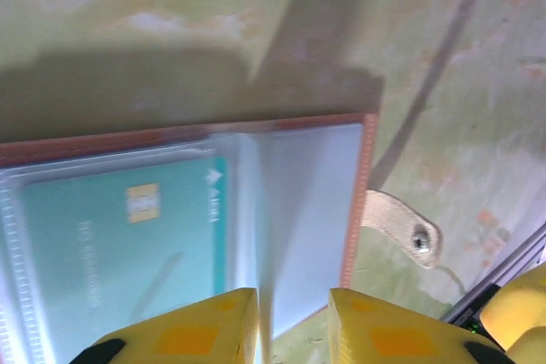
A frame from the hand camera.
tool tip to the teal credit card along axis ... 7 mm
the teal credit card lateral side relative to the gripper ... left
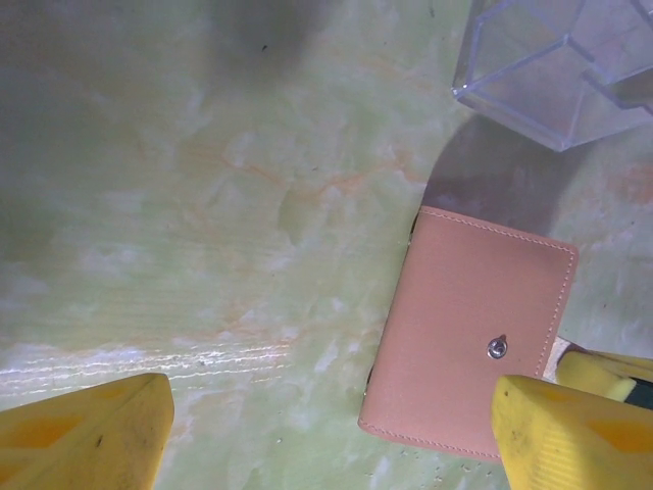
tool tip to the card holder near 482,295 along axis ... 73 mm
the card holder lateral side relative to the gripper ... right
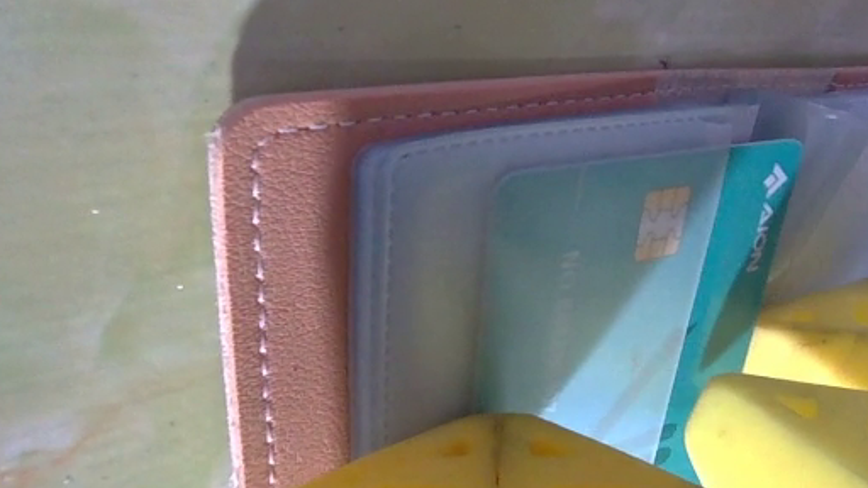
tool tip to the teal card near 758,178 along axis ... 24 mm
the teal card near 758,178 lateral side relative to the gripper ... right
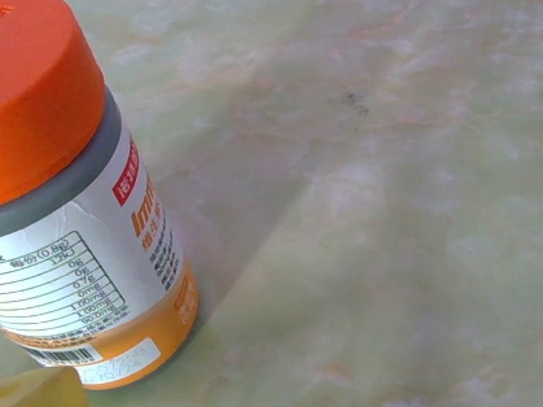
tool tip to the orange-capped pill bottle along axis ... 16 mm
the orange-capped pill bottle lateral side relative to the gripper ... left
